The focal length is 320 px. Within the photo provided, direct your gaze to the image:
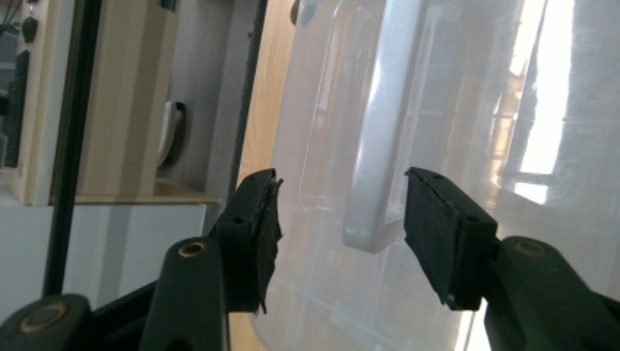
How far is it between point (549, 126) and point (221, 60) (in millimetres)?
1656

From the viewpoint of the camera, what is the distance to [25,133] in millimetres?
1114

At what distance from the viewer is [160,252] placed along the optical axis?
1403 millimetres

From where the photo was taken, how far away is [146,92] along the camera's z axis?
1285 millimetres

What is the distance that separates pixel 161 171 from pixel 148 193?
2.356ft

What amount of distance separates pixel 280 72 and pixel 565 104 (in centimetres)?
35.3

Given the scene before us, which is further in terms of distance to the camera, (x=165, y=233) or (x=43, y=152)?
(x=165, y=233)

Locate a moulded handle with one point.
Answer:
(380, 146)

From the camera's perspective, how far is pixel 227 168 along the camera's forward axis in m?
1.562

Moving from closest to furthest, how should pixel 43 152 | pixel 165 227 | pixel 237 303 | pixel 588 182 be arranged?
pixel 237 303
pixel 588 182
pixel 43 152
pixel 165 227

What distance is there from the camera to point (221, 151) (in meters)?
1.608

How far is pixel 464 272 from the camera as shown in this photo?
0.262ft

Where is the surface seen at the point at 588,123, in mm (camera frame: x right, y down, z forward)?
(204, -38, 231)

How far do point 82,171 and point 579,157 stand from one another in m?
1.399

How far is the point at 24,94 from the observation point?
3.851 feet

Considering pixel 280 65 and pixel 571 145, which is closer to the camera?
pixel 571 145

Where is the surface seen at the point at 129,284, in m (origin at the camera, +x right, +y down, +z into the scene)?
(-0.760, 0.459, 1.322)

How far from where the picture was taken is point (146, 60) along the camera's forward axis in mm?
1266
